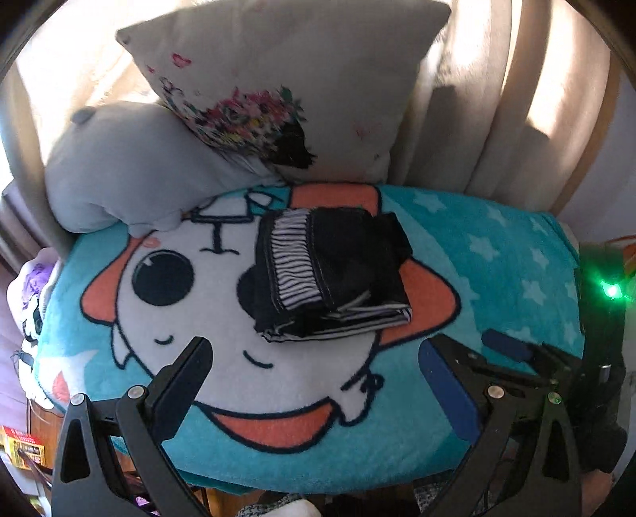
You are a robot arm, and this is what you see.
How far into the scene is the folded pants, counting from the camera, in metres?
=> 0.222 m
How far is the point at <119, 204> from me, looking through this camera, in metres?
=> 0.271 m
